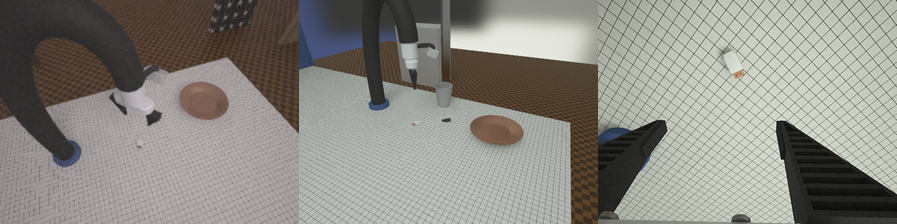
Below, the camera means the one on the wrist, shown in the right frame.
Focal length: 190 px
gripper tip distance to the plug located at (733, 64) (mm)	160
